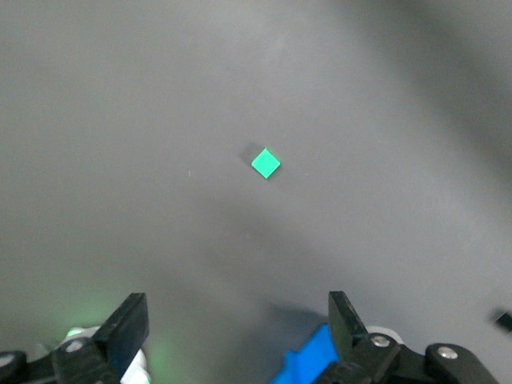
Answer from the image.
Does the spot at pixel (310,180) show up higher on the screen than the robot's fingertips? yes
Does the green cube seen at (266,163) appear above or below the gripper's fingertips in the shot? above
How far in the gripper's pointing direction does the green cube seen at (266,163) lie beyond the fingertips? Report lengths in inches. roughly 16 in
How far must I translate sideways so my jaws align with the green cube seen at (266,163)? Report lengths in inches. right 1 in
